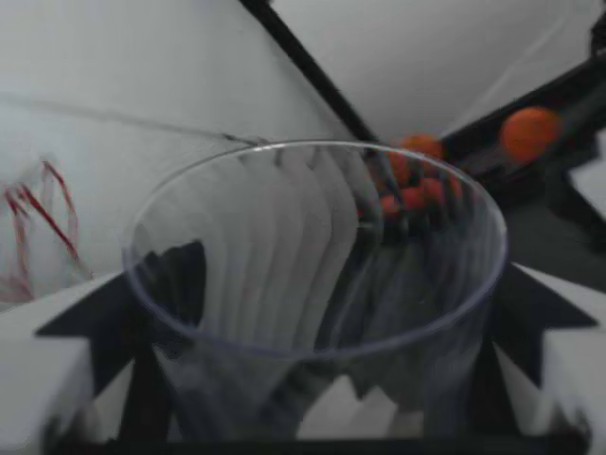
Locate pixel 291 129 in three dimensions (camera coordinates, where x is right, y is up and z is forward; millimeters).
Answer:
(-42, 129, 825)

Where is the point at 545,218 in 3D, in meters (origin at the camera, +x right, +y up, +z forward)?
(0.222, 0.005, 0.599)

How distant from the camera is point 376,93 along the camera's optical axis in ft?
2.813

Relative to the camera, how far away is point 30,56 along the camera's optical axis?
0.620 metres

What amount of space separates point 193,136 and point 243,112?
7.9cm

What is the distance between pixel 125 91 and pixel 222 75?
12.9 cm

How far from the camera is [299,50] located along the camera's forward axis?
0.814m

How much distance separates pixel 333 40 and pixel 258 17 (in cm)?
10.5

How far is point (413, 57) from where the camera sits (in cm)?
81.4

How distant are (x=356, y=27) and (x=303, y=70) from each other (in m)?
0.092

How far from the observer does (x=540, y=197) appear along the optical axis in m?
0.631

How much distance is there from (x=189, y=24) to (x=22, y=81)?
207 millimetres

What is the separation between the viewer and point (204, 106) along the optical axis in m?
0.750

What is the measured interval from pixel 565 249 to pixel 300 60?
0.445 m

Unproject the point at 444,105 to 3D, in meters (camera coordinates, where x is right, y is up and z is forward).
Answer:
(0.175, 0.168, 0.861)

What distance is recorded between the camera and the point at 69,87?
64.5 cm

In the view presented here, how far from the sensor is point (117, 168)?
27.11 inches

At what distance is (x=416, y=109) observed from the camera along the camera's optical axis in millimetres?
867
